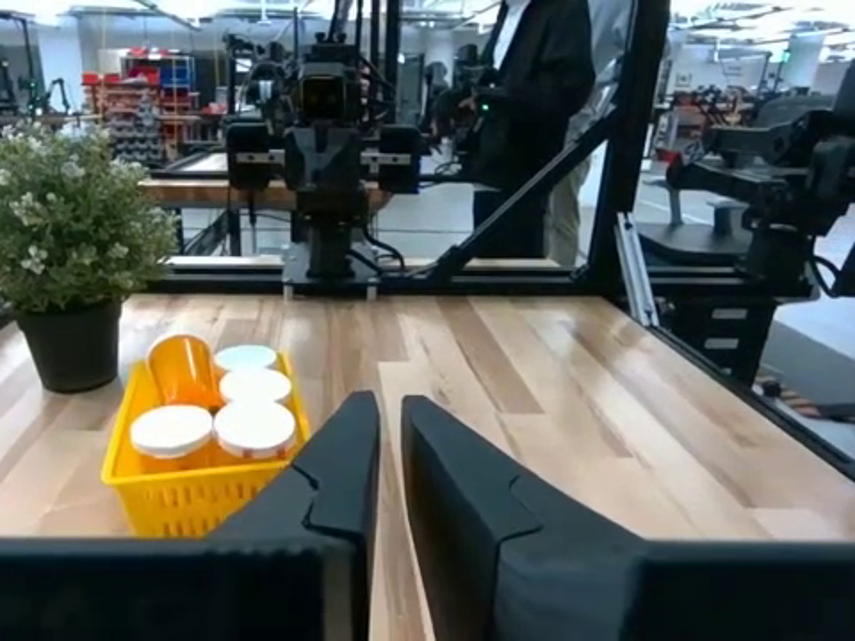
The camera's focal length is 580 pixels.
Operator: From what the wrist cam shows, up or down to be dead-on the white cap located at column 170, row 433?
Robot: Down
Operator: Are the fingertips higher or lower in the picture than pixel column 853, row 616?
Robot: Higher
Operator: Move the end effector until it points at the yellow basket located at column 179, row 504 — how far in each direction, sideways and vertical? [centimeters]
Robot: Left by 9.9 centimetres and down by 14.1 centimetres
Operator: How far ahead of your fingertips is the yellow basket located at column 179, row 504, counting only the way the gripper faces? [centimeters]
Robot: 16.2 centimetres
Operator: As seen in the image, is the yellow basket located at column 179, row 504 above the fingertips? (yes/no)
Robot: No
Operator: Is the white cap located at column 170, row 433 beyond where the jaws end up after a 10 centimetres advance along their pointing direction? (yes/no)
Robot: Yes
